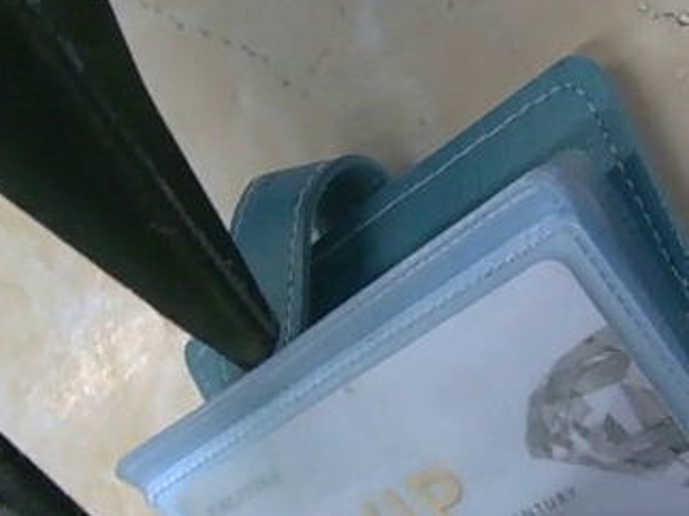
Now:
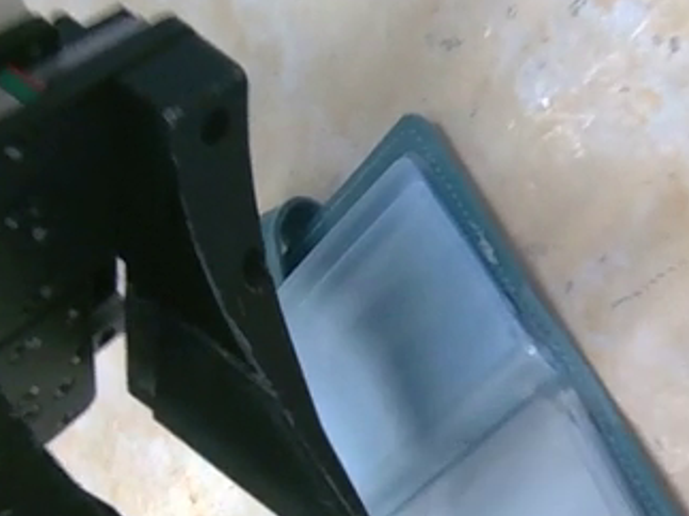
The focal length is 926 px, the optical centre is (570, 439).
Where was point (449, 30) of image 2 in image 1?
out of view
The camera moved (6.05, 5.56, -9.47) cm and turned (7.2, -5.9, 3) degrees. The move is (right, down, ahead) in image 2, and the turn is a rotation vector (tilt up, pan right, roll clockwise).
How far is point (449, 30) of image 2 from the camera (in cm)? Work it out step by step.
In image 1: out of view, so can't triangulate
Depth by eye ≈ 24.0 cm
